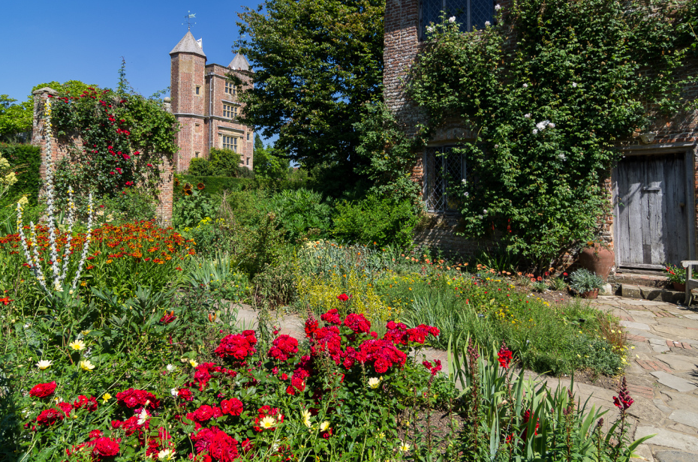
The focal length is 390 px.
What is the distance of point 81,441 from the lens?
6.07 feet

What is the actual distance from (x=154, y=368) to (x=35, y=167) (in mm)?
12152

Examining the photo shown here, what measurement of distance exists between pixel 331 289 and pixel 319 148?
302 inches

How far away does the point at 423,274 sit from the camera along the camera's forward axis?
20.4 ft

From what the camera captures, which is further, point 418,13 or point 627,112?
point 418,13

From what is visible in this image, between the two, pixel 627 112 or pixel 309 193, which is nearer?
pixel 627 112

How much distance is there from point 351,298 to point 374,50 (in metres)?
9.44

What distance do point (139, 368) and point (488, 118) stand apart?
23.6 feet

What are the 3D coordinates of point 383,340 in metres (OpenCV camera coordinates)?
(0.21, 0.68, 2.43)

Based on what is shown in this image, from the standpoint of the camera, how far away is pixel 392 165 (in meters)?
8.74

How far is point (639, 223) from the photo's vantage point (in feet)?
22.1

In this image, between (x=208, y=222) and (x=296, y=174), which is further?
(x=296, y=174)

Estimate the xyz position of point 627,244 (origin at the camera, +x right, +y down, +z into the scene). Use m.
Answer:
(4.90, 0.24, 6.84)

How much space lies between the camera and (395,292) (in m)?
4.86

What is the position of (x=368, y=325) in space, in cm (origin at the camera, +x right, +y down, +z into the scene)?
(12, 61, 252)

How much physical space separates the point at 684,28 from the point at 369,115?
19.9ft

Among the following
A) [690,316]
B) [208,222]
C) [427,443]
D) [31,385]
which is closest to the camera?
[427,443]

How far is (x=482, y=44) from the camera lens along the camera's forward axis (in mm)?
7801

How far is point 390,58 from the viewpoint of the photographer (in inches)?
358

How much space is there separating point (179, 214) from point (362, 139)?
456 centimetres

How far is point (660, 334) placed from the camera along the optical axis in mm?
4572

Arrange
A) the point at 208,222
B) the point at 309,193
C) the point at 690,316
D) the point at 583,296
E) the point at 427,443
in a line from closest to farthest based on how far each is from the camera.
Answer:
the point at 427,443 → the point at 690,316 → the point at 583,296 → the point at 208,222 → the point at 309,193

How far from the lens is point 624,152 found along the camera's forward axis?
21.9ft
